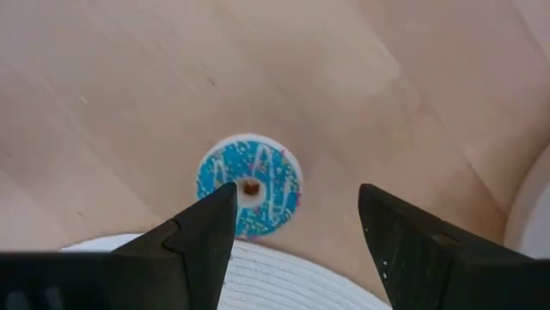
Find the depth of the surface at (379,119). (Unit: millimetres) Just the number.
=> 127
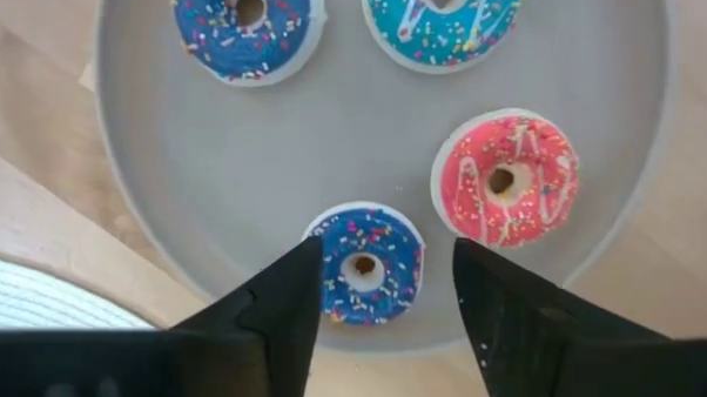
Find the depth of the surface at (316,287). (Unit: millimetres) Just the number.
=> 91
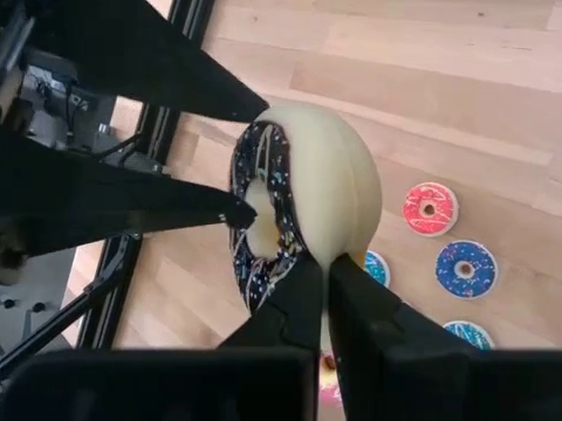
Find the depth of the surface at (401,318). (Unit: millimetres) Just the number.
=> 65
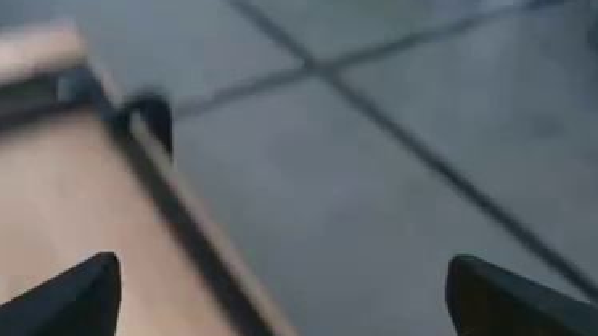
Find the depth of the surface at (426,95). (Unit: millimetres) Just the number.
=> 2295
